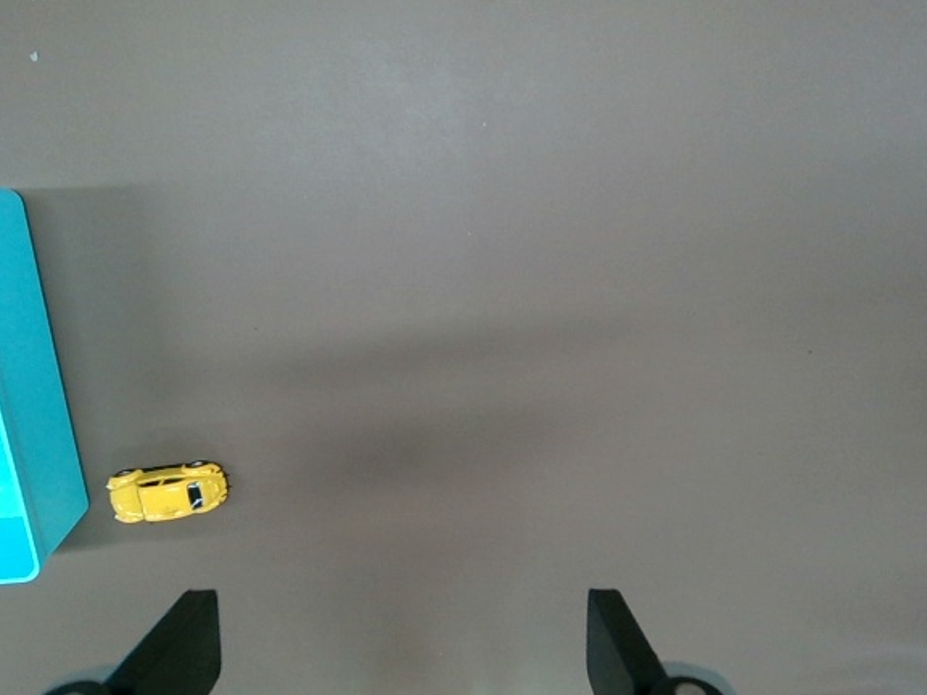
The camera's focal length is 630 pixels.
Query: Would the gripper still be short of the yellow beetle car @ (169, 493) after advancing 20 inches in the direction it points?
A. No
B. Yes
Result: A
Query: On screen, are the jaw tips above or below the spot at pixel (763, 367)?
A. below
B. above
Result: A
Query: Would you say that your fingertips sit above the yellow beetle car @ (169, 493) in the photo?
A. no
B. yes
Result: A
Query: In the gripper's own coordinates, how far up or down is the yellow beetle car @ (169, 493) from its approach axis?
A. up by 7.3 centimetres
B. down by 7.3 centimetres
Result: B
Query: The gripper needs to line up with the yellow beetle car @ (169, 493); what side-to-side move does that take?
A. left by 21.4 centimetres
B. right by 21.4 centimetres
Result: A
